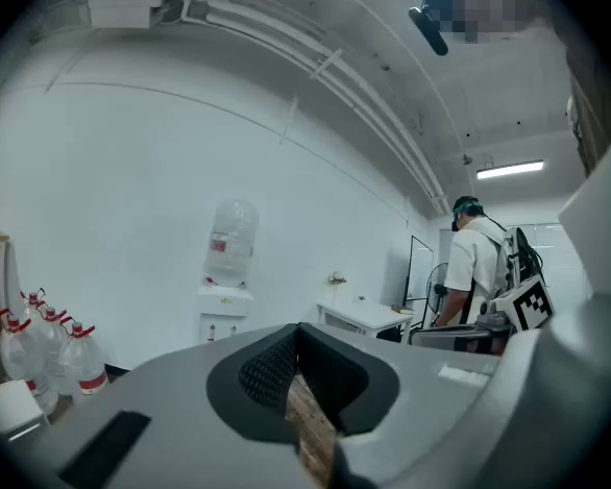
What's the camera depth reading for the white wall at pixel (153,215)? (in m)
0.748
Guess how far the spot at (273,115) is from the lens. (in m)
1.231
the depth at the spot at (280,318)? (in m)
1.230
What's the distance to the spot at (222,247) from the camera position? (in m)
0.786
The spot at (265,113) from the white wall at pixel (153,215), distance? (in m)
1.279
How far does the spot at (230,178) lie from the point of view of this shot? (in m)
1.038
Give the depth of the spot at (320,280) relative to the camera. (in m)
1.469
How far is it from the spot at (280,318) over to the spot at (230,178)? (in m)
1.172
